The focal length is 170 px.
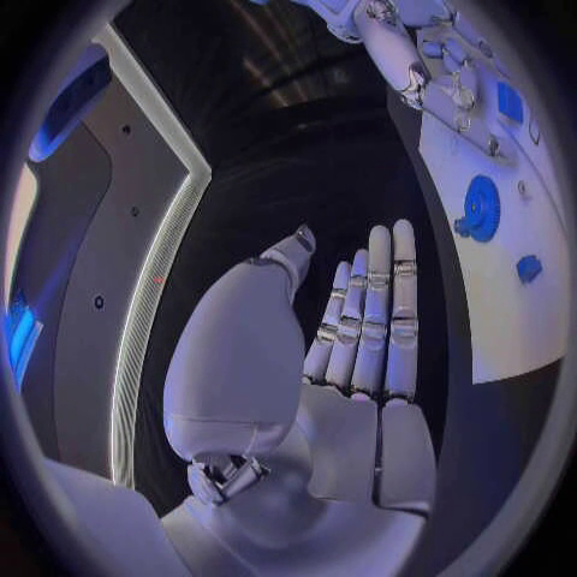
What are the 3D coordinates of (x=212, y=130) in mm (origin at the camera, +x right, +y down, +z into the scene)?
(-722, -1144, 1100)

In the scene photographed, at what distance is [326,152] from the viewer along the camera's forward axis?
801mm

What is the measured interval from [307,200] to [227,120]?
103.0 cm

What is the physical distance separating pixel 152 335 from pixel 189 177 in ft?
4.010

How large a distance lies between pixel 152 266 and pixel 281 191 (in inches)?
45.94

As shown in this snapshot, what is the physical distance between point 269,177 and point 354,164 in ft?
1.736

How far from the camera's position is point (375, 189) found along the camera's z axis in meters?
0.606

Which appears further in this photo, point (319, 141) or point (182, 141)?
point (182, 141)

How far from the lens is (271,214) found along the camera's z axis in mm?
840

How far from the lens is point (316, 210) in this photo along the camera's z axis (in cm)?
71.6

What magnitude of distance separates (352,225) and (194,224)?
1292mm

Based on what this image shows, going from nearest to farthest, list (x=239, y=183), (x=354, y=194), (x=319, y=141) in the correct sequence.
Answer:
(x=354, y=194), (x=319, y=141), (x=239, y=183)

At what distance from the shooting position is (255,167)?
106.9 cm

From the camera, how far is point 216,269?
897mm

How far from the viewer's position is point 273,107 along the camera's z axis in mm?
907

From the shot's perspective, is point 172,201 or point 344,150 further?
point 172,201

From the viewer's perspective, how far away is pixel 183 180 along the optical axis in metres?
1.218

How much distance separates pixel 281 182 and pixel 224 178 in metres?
0.722

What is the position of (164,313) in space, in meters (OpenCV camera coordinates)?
(-1.017, 0.160, 1.048)

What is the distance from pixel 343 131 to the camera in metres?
0.792

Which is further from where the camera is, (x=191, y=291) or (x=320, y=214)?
(x=191, y=291)

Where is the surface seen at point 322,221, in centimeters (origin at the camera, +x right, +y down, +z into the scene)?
(13.5, -23.4, 68.3)

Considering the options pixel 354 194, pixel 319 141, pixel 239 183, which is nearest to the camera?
pixel 354 194
